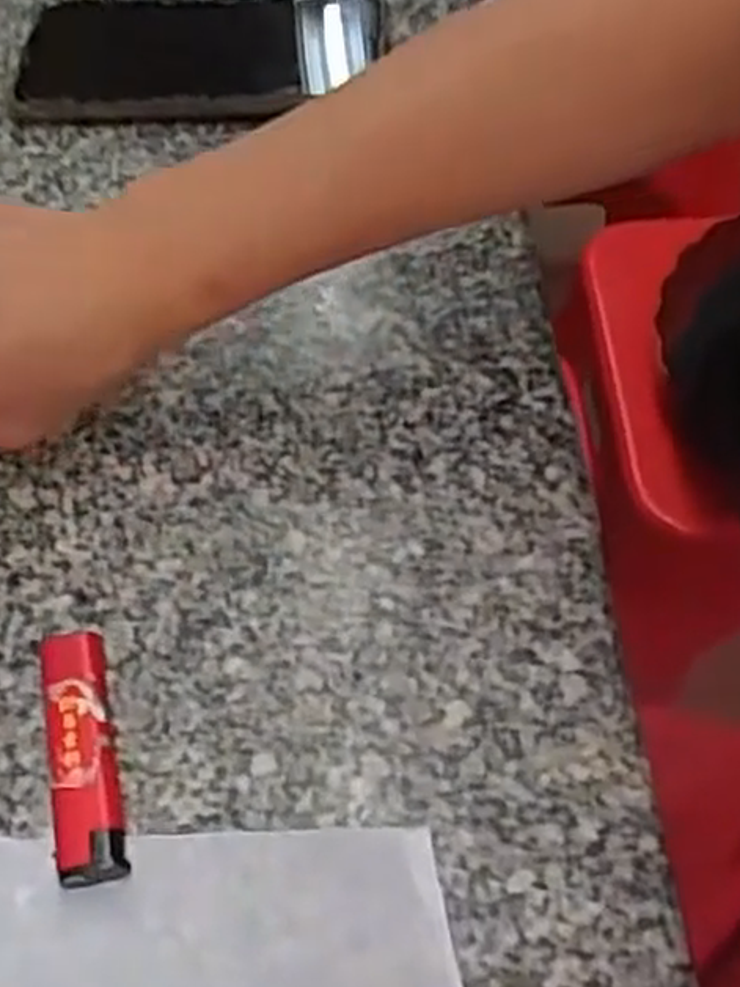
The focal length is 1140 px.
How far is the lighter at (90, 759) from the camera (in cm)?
32.6
